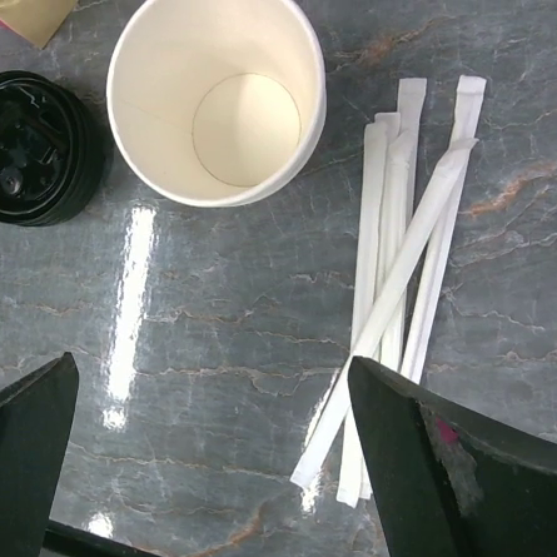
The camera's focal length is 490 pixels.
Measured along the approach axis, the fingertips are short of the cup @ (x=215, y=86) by 188 mm.
